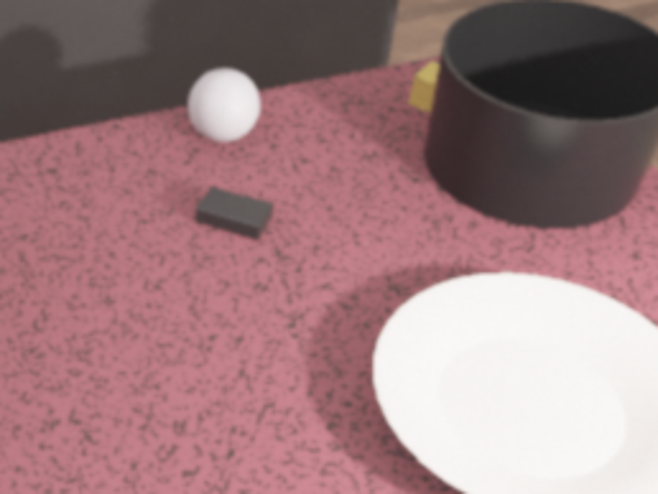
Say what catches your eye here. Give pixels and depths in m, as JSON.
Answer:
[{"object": "pot", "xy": [592, 82], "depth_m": 0.868}, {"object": "block", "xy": [233, 212], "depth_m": 0.737}, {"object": "ball", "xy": [223, 105], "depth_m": 0.788}]

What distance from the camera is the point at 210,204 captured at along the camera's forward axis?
741mm

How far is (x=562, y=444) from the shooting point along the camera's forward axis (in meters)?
0.62

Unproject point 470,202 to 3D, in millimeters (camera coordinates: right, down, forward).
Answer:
(103, -32, 785)

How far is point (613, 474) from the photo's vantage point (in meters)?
0.60

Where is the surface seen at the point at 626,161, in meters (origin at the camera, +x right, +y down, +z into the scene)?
(0.202, -0.058, 0.751)

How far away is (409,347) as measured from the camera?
653mm

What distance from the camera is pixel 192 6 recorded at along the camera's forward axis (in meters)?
1.07

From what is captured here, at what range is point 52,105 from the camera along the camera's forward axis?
1067 millimetres

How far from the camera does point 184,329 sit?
0.67m

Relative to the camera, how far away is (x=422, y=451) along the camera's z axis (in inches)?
22.94
